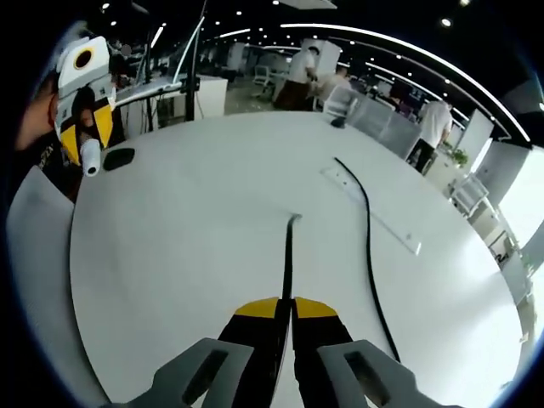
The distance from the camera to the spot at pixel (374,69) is 312.1 cm.
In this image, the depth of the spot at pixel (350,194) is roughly 39.2 cm.
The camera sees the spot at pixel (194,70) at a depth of 47.2 cm.
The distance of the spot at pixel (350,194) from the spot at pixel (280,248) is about 22.9 cm.
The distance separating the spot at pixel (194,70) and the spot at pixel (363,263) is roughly 80.0 cm.
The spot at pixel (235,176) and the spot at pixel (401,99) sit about 318.3 cm from each other.
